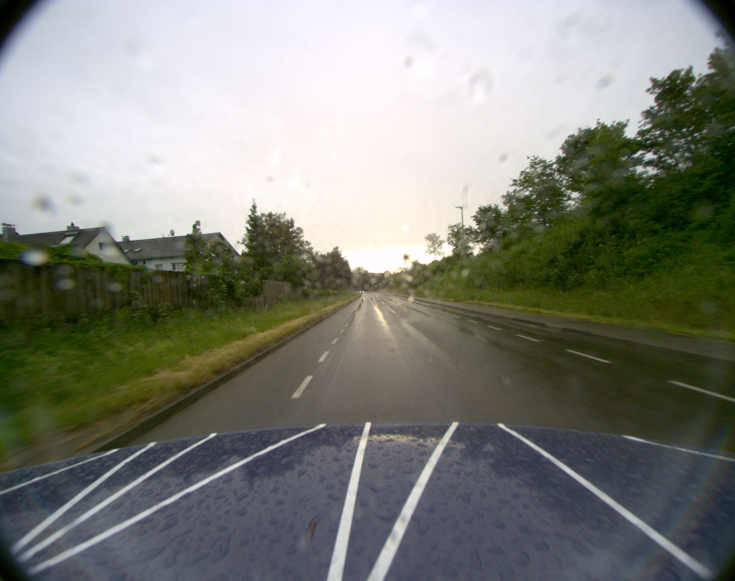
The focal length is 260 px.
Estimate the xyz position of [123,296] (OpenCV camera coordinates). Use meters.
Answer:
(-7.62, 0.10, 8.00)

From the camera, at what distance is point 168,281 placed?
9844mm

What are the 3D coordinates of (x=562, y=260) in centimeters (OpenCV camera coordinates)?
(949, -160, 1265)

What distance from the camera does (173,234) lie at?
39913 millimetres

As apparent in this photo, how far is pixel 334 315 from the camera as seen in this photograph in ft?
59.2

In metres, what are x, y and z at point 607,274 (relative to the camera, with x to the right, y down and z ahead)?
(10.77, -0.86, 11.64)

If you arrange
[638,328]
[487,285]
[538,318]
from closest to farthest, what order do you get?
1. [638,328]
2. [538,318]
3. [487,285]

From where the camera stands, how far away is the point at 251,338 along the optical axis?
8240 mm

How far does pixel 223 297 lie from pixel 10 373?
7634 millimetres

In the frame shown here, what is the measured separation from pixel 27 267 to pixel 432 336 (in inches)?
409

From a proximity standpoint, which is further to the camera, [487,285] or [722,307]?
[487,285]

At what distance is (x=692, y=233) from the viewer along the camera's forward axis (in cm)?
1055

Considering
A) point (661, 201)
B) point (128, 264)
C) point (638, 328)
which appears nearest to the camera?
point (638, 328)

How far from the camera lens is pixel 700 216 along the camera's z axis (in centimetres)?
1084

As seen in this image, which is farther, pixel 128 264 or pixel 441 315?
pixel 128 264

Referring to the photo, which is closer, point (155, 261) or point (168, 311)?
point (168, 311)

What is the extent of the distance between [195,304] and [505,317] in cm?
1363

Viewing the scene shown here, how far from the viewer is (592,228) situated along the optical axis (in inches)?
513

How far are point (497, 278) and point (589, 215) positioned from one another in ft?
20.5

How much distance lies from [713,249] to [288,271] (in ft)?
85.6

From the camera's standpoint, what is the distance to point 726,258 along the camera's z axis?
26.7 feet

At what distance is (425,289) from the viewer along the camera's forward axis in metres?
44.4

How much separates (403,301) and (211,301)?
2352 centimetres
